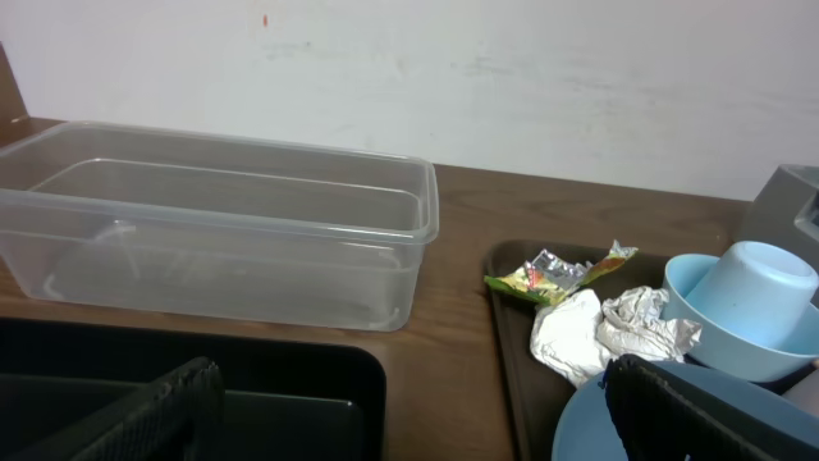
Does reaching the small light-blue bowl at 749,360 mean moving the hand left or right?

right

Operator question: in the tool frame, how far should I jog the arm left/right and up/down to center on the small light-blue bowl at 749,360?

right by 24.6 cm, down by 14.3 cm

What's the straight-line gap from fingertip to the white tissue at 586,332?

26.0 cm

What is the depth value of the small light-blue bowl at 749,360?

29.9 cm

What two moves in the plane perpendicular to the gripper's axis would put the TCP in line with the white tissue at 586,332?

right by 13.3 cm, down by 13.4 cm

